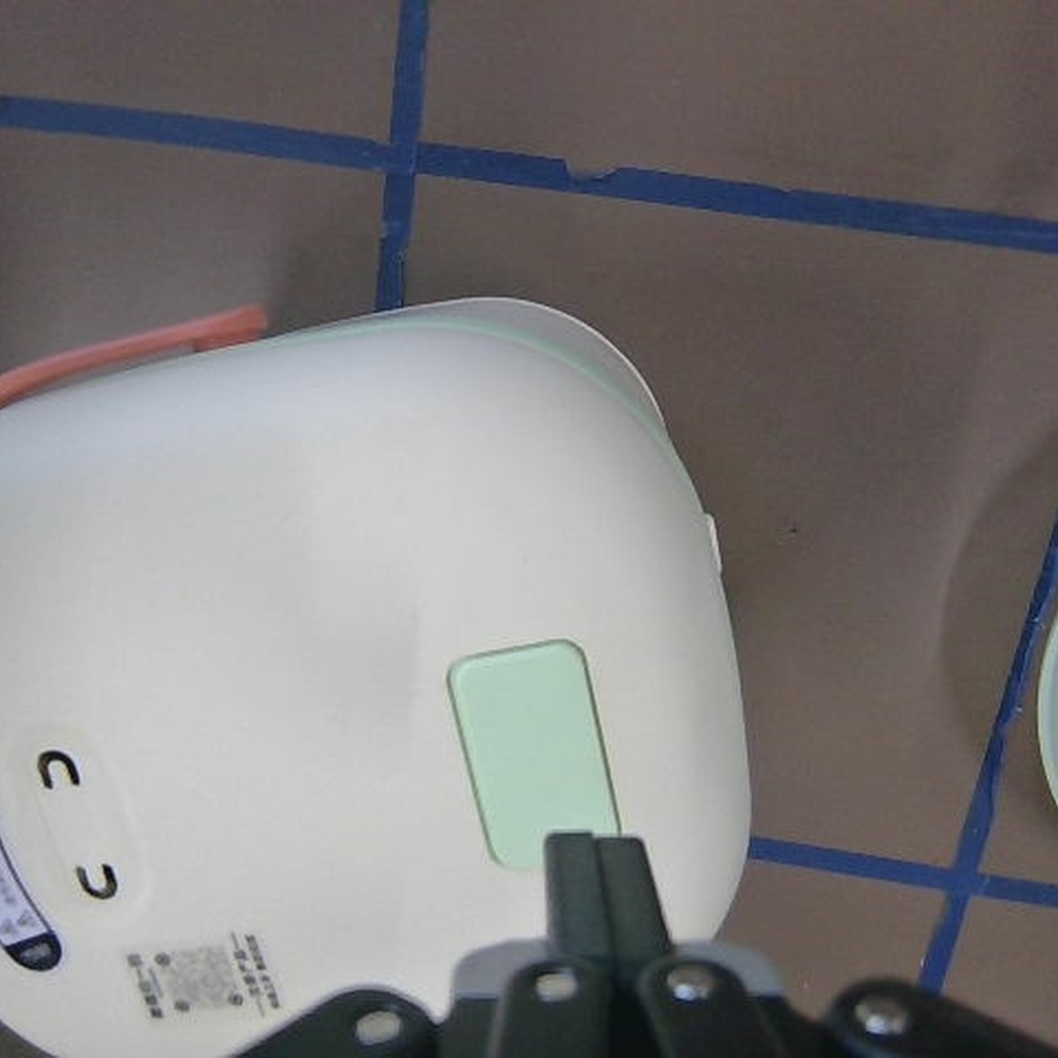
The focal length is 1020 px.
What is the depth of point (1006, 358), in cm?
33.9
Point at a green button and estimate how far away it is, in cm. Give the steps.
Position in the image: (525, 710)
Endpoints: (470, 769), (601, 740)
Size in pixels = √((601 − 470)² + (769 − 740)²) = 134 px
Real size ≈ 2.5 cm
Depth = focal length × real size / size in pixels = 1020 × 2.5 / 134 = 19.0 cm
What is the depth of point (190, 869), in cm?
20.2
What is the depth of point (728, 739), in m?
0.201
